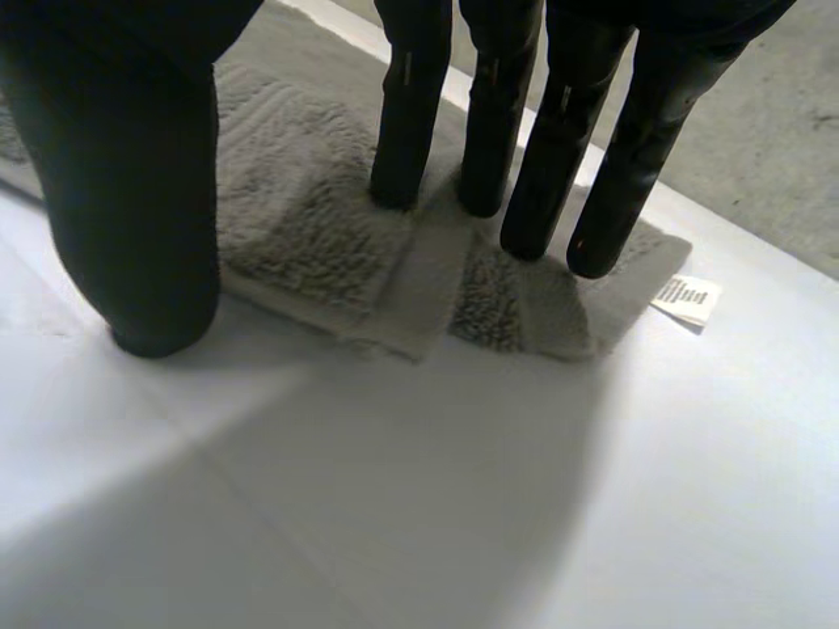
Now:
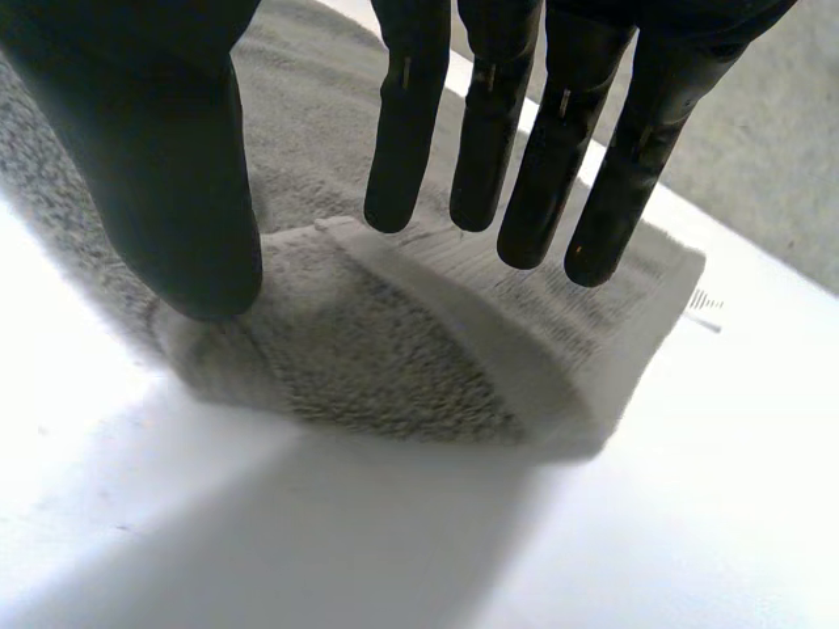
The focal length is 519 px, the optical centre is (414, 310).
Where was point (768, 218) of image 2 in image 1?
[712, 176]
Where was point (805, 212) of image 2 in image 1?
[748, 167]
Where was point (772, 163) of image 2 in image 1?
[711, 118]
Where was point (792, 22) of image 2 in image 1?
out of view
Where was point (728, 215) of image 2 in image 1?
[672, 177]
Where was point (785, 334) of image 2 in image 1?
[732, 276]
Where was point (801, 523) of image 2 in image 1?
[749, 448]
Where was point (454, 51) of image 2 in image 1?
hidden
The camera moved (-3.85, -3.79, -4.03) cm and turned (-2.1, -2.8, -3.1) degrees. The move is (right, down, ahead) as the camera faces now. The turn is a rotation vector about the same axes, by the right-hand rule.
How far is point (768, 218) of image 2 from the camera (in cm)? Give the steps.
In image 1: (712, 176)
Lens distortion: small
Without the rotation = (712, 176) rotated by (2.1, 2.8, 3.1) degrees = (758, 169)
Disparity in y = 169 - 218 = -49 px
Pixels from centre = 169 - 310 = -141 px
Depth = (focal length * move down - pixels from centre * move ahead) / disparity = (519 * (-3.79) - (-141) * (-4.03)) / (-49) = (-1967.01 - 568.23) / (-49) = -2535.24 / (-49) = 51.7 cm
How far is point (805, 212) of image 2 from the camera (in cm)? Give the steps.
In image 1: (748, 167)
Lens distortion: small
Without the rotation = (748, 167) rotated by (2.1, 2.8, 3.1) degrees = (797, 161)
Disparity in y = 161 - 212 = -51 px
Pixels from centre = 161 - 310 = -149 px
Depth = (focal length * move down - pixels from centre * move ahead) / disparity = (519 * (-3.79) - (-149) * (-4.03)) / (-51) = (-1967.01 - 600.47) / (-51) = -2567.48 / (-51) = 50.3 cm
